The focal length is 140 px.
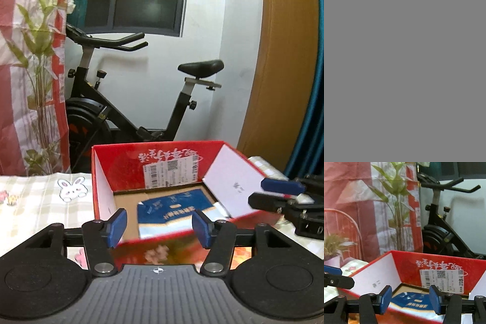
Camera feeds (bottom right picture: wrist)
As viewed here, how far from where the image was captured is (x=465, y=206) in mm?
1143

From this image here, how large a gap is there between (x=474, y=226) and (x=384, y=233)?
0.798 metres

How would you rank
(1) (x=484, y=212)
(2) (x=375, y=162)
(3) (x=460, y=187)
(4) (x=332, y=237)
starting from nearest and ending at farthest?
(4) (x=332, y=237)
(2) (x=375, y=162)
(1) (x=484, y=212)
(3) (x=460, y=187)

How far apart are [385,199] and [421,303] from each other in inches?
26.87

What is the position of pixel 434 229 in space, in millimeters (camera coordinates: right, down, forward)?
(234, -114, 1094)

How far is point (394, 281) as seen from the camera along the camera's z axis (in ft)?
1.388

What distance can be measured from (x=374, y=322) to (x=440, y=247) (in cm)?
106.7

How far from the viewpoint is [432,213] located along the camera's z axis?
1.091m

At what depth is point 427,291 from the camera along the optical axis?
15.71 inches

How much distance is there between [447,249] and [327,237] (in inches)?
33.56

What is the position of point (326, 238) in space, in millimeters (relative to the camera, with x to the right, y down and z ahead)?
(-386, -32, 600)

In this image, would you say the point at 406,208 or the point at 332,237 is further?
the point at 406,208

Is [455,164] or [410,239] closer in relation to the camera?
[410,239]

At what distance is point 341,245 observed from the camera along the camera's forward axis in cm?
66.4

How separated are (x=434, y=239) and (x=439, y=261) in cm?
76.9

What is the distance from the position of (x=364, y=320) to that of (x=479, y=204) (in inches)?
49.21

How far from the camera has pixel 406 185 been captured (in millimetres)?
909

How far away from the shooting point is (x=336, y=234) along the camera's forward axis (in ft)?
2.084

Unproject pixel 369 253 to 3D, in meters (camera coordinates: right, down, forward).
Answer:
(-0.211, 0.060, 0.801)

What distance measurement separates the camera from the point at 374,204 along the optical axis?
76.9cm

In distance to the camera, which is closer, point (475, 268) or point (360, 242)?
point (475, 268)

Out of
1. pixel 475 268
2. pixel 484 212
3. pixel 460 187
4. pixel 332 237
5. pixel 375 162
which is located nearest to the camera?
pixel 475 268

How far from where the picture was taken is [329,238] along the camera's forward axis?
61.3 cm
